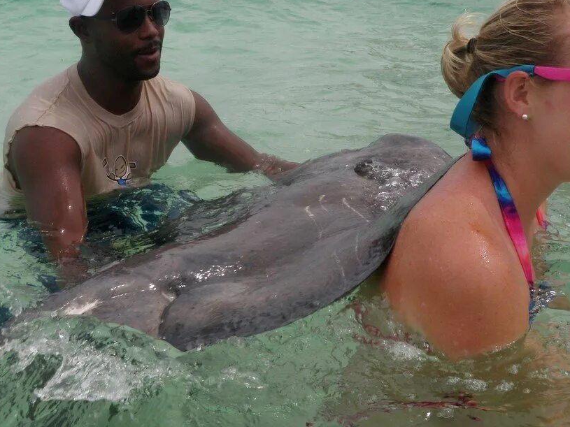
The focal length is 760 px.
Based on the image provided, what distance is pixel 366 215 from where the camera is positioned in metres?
2.97

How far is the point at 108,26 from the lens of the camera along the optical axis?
12.0ft

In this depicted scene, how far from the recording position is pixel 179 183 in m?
4.73

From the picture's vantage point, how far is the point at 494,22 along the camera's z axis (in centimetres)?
216

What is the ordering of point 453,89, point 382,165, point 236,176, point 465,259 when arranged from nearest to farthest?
point 465,259, point 453,89, point 382,165, point 236,176

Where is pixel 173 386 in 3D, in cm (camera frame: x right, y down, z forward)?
(-37, 58, 261)

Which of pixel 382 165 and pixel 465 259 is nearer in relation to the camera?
pixel 465 259

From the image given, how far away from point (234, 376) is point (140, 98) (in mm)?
1849

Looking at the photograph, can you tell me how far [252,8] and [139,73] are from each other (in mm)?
10081

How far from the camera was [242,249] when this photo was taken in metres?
2.84

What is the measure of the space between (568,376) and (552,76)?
98cm

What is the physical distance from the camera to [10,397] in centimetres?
256

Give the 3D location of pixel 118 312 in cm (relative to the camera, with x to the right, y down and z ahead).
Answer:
(-54, 32, 251)

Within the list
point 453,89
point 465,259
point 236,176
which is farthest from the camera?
point 236,176

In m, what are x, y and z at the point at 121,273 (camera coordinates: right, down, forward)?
(-0.57, 0.21, 2.68)

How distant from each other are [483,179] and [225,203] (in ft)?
5.39

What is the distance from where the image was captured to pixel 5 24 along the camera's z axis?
1219 centimetres

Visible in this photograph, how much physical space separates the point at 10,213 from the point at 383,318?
236 cm

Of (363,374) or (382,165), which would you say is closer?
(363,374)

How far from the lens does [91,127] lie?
3709mm

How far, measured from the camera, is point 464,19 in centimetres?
240

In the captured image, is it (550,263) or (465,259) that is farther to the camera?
(550,263)

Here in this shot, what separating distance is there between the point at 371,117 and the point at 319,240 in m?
3.87
